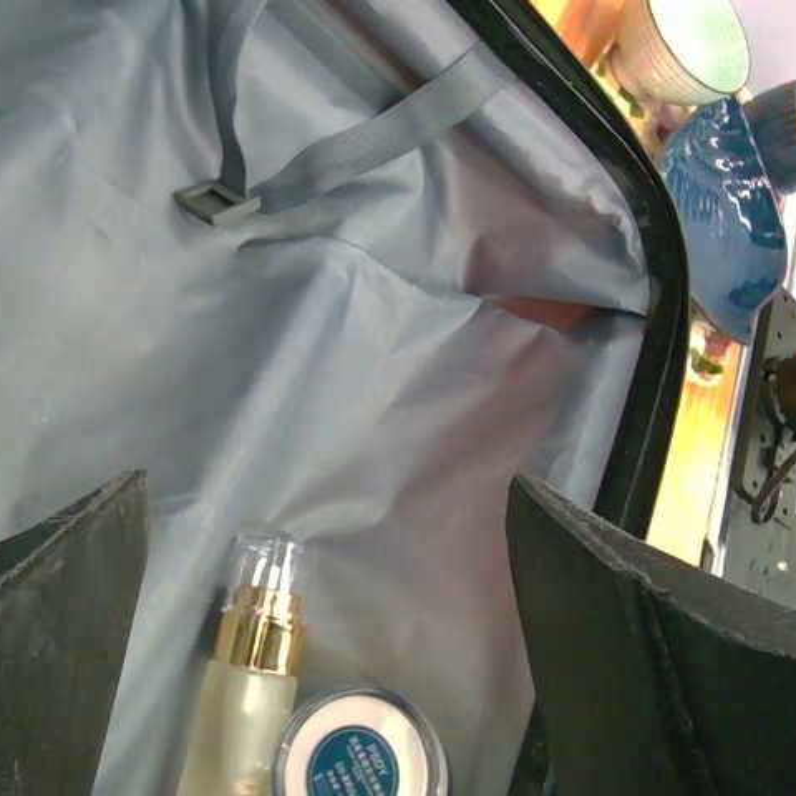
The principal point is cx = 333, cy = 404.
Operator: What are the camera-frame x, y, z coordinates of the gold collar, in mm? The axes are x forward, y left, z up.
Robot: (282, 29, -92)
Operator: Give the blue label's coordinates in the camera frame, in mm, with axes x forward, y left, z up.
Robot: (260, -11, -128)
